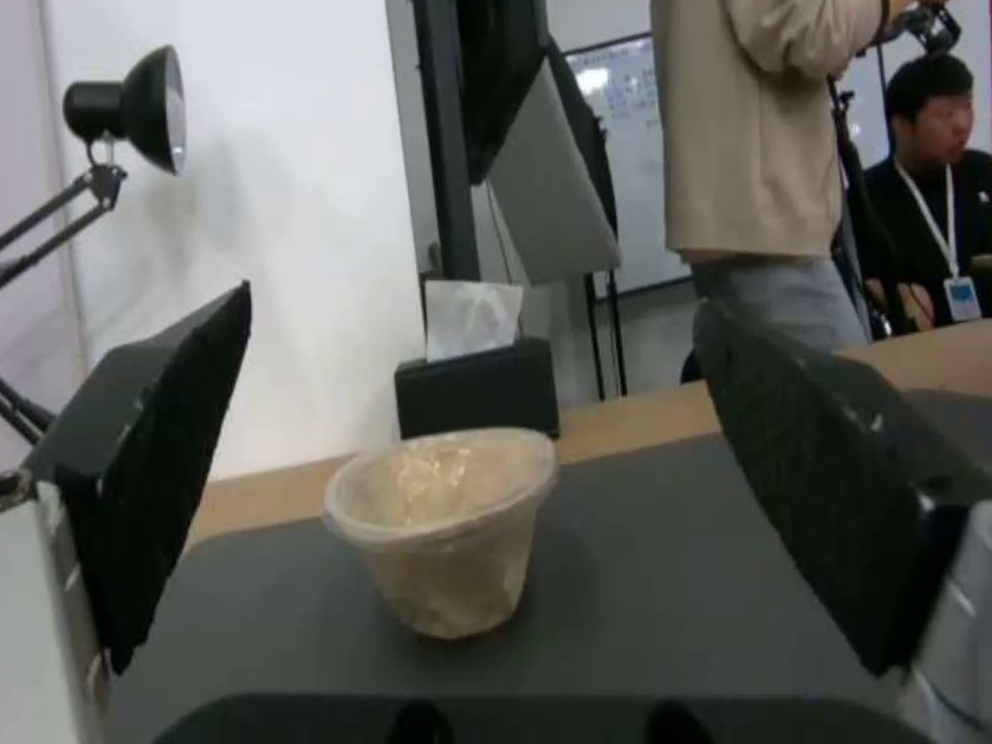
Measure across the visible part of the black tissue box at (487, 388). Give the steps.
Physical span ≈ 19.4 cm
Edge pixels: (396, 389), (555, 388)
Span in the image = √((555 - 396)² + (389 - 388)²) = 159 px
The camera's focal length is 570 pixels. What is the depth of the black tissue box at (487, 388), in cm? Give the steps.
Depth = focal length × physical span / span in the image = 570 × 19.4 / 159 = 69.5 cm
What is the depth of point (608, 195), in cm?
204.2
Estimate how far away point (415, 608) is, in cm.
31.0
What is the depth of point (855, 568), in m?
0.082
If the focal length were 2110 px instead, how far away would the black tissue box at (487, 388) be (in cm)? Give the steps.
Depth = focal length × physical span / span in the image = 2110 × 19.4 / 159 = 257.4 cm
